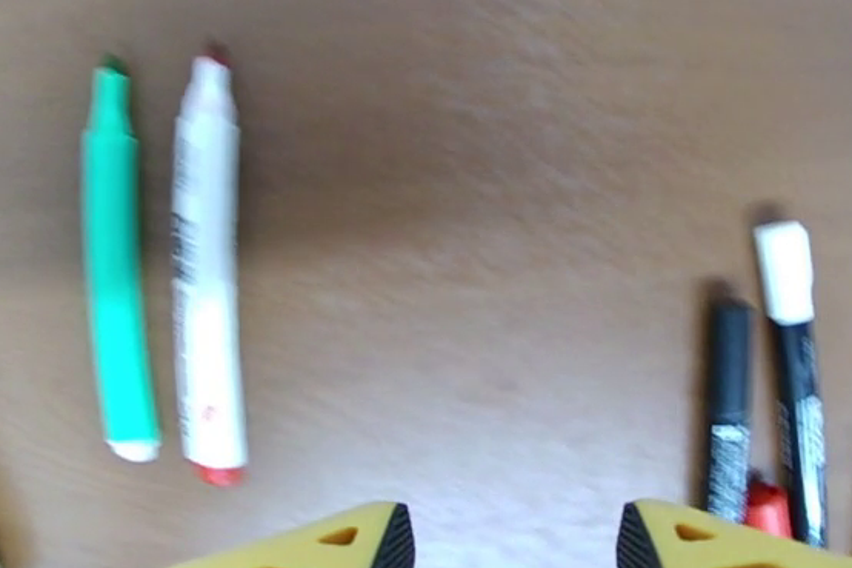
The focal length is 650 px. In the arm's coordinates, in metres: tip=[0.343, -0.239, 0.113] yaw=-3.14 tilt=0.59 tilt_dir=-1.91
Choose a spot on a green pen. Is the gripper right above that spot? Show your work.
Green pen: at (117, 270)
Going straight down, the gripper lands at: (451, 385)
Offset right in the picture ≈ -0.102 m
Offset up in the picture ≈ 0.034 m
Picture right, in the arm's axes = (cos(yaw), sin(yaw)) = (cos(-3.14), sin(-3.14)) = (-1.000, -0.002)
Picture up, in the arm's axes = (-sin(yaw), cos(yaw)) = (0.002, -1.000)
Move = offset right * picture right + offset up * picture up = -0.102 * (-1.000, -0.002) + 0.034 * (0.002, -1.000) = (0.102, -0.034) m
Target = tip + move = (0.343, -0.239) + (0.102, -0.034) = (0.445, -0.273) m
Distance to move = sqrt(0.102^2 + (-0.034)^2) = 0.108 m
Lined up (within 0.02 m)? 0.108 >= 0.02, so no
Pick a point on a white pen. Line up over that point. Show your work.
White pen: at (208, 276)
Going straight down, the gripper lands at: (451, 385)
Offset right in the picture ≈ -0.072 m
Offset up in the picture ≈ 0.033 m
Picture right, in the arm's axes = (cos(yaw), sin(yaw)) = (cos(-3.14), sin(-3.14)) = (-1.000, -0.002)
Picture up, in the arm's axes = (-sin(yaw), cos(yaw)) = (0.002, -1.000)
Move = offset right * picture right + offset up * picture up = -0.072 * (-1.000, -0.002) + 0.033 * (0.002, -1.000) = (0.072, -0.033) m
Target = tip + move = (0.343, -0.239) + (0.072, -0.033) = (0.415, -0.272) m
Distance to move = sqrt(0.072^2 + (-0.033)^2) = 0.079 m
Lined up to begin with (within 0.02 m)? 0.079 >= 0.02, so no
